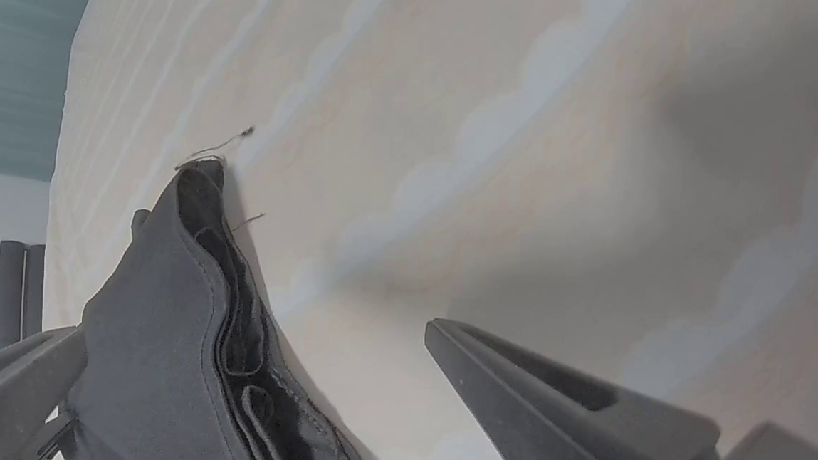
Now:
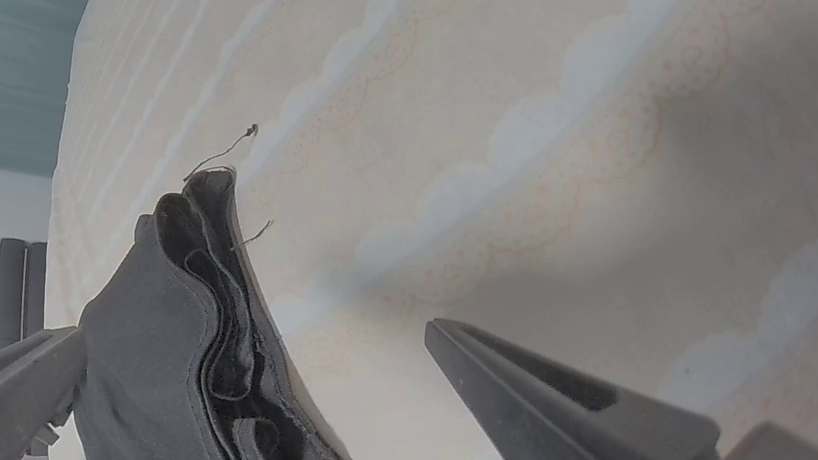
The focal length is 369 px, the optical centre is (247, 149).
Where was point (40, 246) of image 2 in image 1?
[39, 249]
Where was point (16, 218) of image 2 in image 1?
[14, 221]
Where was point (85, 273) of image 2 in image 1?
[78, 280]
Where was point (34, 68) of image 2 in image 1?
[32, 73]
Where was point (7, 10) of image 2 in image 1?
[5, 16]
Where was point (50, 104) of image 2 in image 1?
[48, 108]
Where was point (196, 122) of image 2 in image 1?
[175, 145]
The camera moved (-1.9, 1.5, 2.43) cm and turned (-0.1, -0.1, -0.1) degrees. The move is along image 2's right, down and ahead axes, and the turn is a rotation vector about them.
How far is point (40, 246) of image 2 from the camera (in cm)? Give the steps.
In image 1: (39, 249)
Lens distortion: too large to triangulate
Depth: about 203.0 cm
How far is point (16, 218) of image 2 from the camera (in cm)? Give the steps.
In image 1: (14, 221)
Lens distortion: too large to triangulate
Depth: about 201.4 cm
